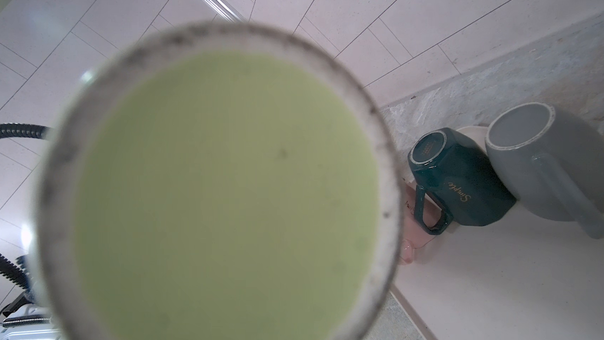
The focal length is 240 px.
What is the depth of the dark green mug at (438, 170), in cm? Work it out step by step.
Actual span: about 12.6 cm
Edge pixels: (418, 140), (477, 226)
Apparent span = sqrt((477 - 418)^2 + (226 - 140)^2) = 104 px
Depth = focal length * actual span / apparent span = 240 * 12.6 / 104 = 29.1 cm
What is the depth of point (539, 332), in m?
0.216
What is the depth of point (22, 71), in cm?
59.9
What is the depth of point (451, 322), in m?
0.276
